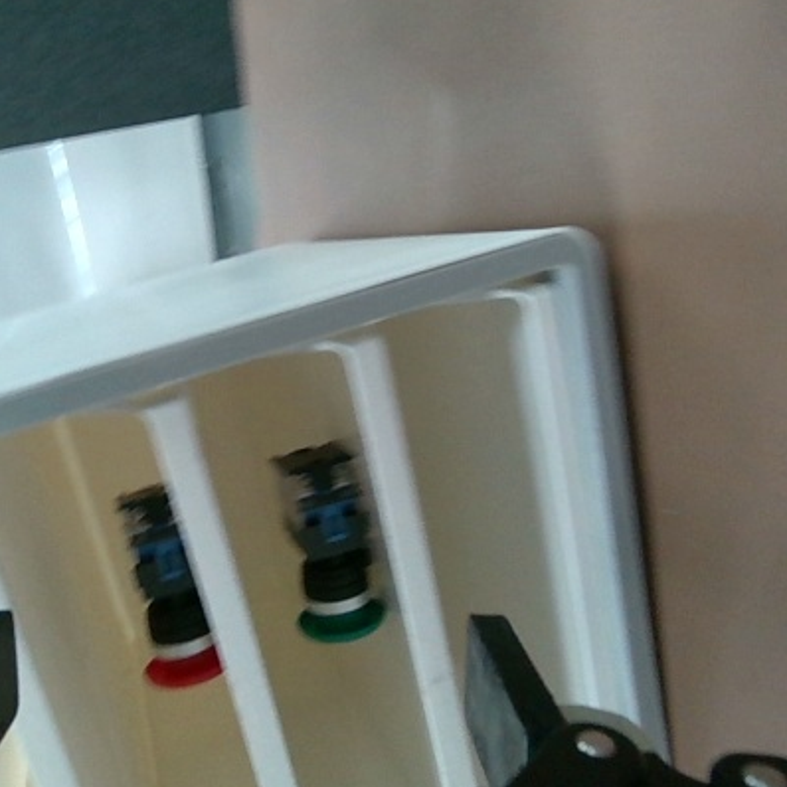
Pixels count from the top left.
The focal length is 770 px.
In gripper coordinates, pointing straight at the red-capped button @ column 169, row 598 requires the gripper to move down.
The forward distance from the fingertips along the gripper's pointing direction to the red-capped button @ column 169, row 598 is 0.14 metres.
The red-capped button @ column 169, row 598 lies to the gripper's left.
